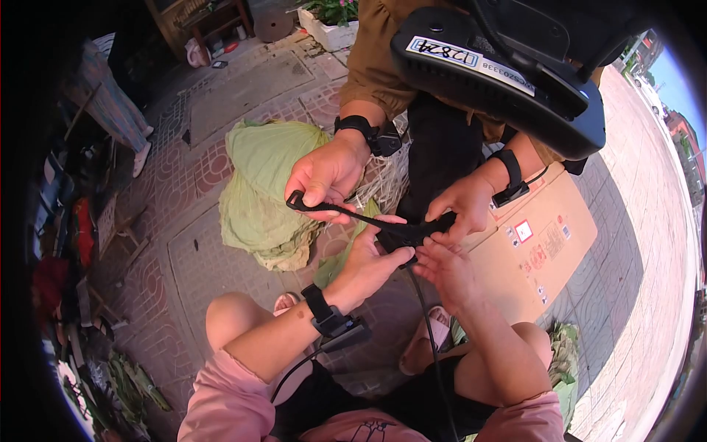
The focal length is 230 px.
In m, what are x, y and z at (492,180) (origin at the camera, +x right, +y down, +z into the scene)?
(0.172, -0.075, 0.294)

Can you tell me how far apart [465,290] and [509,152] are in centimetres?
21.4

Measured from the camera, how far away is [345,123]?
298 millimetres

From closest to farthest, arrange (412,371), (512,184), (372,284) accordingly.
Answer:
(372,284) < (512,184) < (412,371)

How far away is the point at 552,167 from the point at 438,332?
661mm

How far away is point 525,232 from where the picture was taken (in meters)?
0.503

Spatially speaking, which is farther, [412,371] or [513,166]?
[412,371]

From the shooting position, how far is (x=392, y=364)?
0.659m

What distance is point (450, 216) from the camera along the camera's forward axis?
0.326m

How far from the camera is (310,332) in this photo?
0.243 meters

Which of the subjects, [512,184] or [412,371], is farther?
[412,371]

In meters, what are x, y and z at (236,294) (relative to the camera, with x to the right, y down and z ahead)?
(-0.216, 0.099, 0.298)

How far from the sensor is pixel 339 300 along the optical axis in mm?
252

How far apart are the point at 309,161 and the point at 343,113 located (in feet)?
0.483

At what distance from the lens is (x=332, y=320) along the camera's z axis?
9.80 inches

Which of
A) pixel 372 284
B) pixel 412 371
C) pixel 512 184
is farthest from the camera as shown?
pixel 412 371

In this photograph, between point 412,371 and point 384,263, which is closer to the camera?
point 384,263

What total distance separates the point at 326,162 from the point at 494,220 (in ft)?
1.430

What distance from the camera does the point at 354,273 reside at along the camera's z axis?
0.263 metres

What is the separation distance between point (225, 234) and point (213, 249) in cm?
14.5

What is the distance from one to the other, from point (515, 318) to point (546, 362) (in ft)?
0.632

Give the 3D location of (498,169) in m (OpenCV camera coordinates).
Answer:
(0.183, -0.091, 0.289)

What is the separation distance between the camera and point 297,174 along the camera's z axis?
249mm
